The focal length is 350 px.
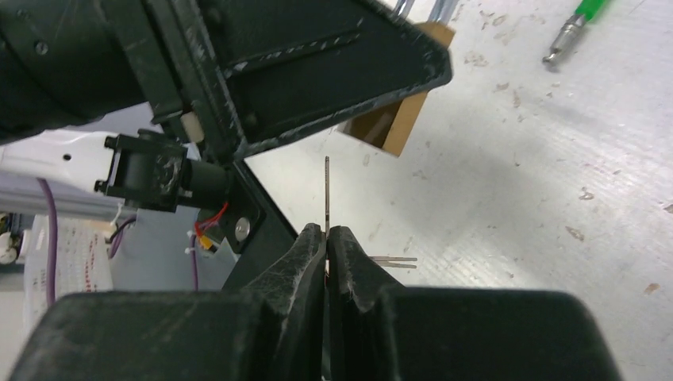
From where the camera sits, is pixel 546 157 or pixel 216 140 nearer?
pixel 216 140

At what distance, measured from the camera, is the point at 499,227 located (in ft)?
0.77

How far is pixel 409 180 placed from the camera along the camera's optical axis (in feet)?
0.95

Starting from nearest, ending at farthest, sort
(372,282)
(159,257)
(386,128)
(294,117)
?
1. (372,282)
2. (294,117)
3. (386,128)
4. (159,257)

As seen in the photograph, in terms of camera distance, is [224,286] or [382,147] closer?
[382,147]

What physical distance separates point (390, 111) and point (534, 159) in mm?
147

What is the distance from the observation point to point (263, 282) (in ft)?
0.28

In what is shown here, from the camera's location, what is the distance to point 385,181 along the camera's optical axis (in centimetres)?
30.6

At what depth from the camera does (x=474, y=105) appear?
0.26 meters

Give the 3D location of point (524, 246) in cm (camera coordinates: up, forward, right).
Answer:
(-3.6, 22.1, 12.3)

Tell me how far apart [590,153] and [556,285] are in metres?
0.08

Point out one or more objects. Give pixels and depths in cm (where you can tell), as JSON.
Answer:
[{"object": "silver screw", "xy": [240, 228], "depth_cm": 43.2}, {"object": "red wire", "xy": [198, 228]}]

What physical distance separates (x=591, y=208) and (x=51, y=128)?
271 millimetres

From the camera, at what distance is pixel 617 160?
0.20 m

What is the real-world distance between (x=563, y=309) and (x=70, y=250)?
85.6cm

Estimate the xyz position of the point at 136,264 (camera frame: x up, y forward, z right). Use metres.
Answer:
(-0.144, 0.659, -0.380)

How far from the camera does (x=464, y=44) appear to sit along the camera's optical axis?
27.7 cm

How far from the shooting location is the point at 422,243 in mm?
270
